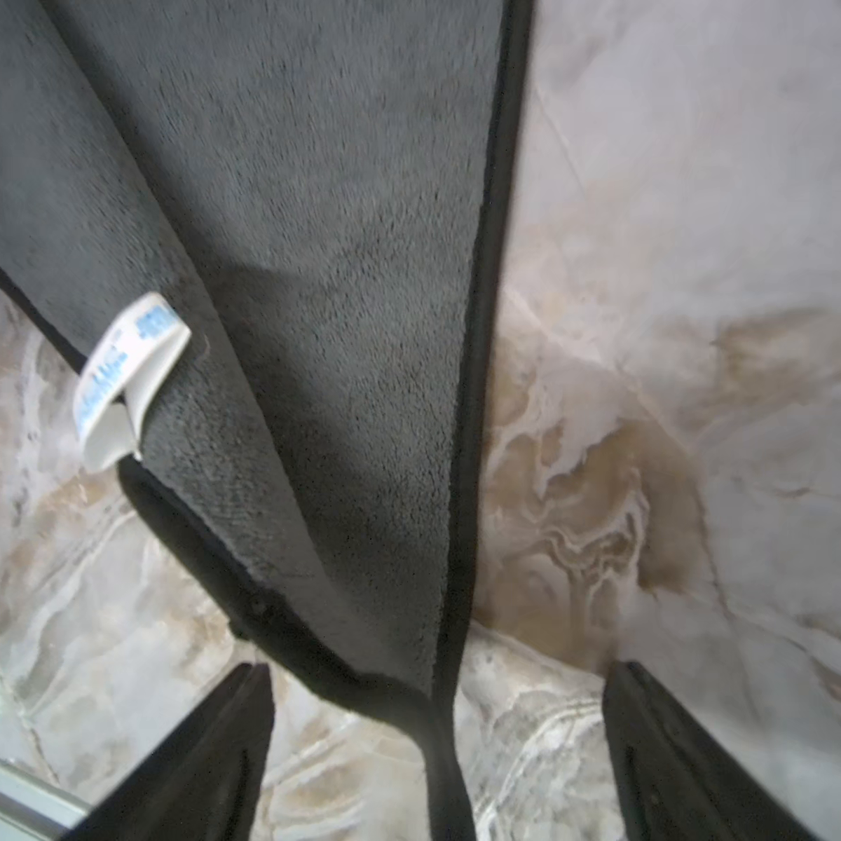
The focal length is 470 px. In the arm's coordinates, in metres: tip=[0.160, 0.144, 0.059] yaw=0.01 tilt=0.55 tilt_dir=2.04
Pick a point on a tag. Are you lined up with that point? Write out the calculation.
Tag: at (139, 348)
Going straight down, the gripper lands at: (483, 605)
Offset right in the image ≈ -0.074 m
Offset up in the image ≈ 0.066 m
Image right, in the arm's axes = (cos(yaw), sin(yaw)) = (cos(0.01), sin(0.01)) = (1.000, 0.010)
Image up, in the arm's axes = (-sin(yaw), cos(yaw)) = (-0.010, 1.000)
Move = offset right · image right + offset up · image up = -0.074 · (1.000, 0.010) + 0.066 · (-0.010, 1.000) = (-0.075, 0.065) m
New position = tip + move = (0.160, 0.144) + (-0.075, 0.065) = (0.085, 0.209) m
Length of the move = √((-0.075)² + 0.065²) = 0.099 m
Lined up (within 0.02 m)? 0.099 ≥ 0.02, so no
